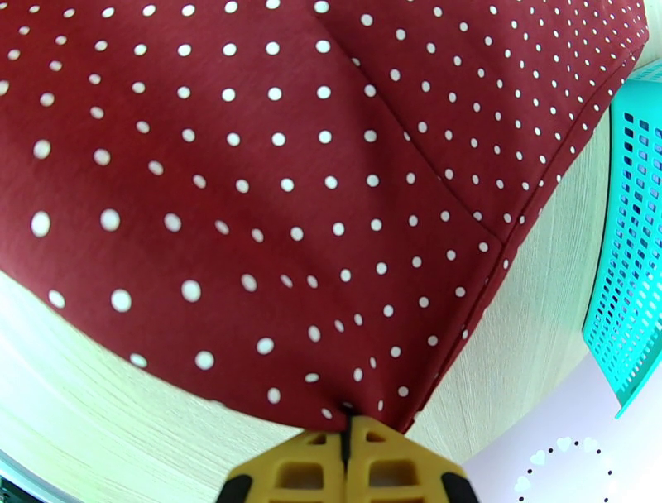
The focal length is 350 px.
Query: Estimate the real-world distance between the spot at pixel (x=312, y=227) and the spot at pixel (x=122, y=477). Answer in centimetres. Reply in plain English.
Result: They're about 18.8 cm apart.
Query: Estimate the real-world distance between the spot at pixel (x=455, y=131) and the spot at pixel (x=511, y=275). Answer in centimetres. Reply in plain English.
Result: They're about 9.9 cm apart.
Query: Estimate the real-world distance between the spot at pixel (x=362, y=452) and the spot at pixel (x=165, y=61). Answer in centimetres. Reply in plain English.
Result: They're about 11.2 cm apart.
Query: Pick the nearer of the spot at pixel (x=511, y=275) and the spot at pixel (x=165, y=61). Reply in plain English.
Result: The nearer one is the spot at pixel (x=165, y=61).
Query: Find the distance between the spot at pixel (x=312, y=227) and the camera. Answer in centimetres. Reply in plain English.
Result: It's about 11.5 cm away.
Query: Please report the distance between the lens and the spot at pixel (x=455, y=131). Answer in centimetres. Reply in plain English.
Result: It's 12.2 cm away.
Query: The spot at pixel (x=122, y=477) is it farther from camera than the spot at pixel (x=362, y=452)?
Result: Yes.
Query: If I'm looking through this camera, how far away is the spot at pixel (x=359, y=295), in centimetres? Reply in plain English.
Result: Somewhere near 13.1 cm.
